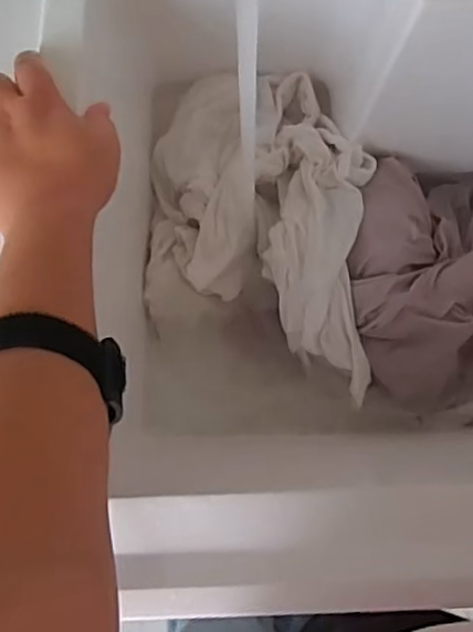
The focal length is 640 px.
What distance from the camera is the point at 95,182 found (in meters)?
0.395

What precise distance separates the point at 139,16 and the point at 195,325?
27.3 cm

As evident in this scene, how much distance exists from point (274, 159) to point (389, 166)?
10.3cm

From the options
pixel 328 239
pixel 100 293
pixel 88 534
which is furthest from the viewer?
pixel 100 293

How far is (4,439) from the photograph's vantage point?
26.2cm

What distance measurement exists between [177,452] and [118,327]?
0.120m

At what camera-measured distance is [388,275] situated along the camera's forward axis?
0.525 meters

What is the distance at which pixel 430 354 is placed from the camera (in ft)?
1.742

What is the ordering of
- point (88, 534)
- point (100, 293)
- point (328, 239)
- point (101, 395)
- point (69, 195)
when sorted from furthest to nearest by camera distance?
point (100, 293)
point (328, 239)
point (69, 195)
point (101, 395)
point (88, 534)

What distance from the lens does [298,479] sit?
0.574m

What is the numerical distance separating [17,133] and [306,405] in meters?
0.325

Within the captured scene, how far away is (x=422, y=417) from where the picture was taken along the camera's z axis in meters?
0.571

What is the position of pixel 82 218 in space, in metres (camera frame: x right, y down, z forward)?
(-0.090, -0.057, 0.374)

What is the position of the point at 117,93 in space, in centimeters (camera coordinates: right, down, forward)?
(-10.5, -19.4, 54.9)

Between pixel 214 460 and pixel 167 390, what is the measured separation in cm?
7.4

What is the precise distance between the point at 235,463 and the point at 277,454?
0.038 metres

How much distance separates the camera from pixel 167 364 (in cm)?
58.2

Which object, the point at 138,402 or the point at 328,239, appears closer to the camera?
the point at 328,239

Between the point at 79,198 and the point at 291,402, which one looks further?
the point at 291,402

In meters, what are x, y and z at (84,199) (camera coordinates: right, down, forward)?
(-0.090, -0.069, 0.381)

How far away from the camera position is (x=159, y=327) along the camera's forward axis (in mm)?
579

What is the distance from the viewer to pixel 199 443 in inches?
22.98
